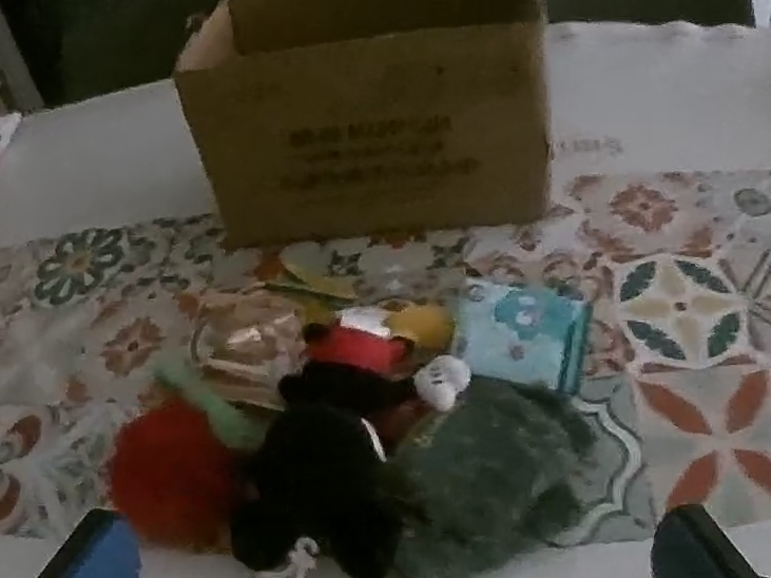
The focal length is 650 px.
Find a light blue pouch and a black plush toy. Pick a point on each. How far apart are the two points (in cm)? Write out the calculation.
Light blue pouch: at (521, 335), depth ≈ 33.0 cm
Black plush toy: at (326, 478), depth ≈ 28.4 cm
Difference in the image plane ≈ 11.4 cm
Depth difference = 33.0 - 28.4 = 4.6 cm
Total distance = √(difference in the image plane² + depth difference²) = √(11.4² + 4.6²) = 12.3 cm
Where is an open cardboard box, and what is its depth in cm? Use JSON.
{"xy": [373, 109], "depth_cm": 37.9}
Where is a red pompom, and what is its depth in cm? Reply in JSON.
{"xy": [170, 473], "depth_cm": 29.6}
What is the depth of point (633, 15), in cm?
68.6
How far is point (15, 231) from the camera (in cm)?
56.4
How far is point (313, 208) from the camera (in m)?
0.443
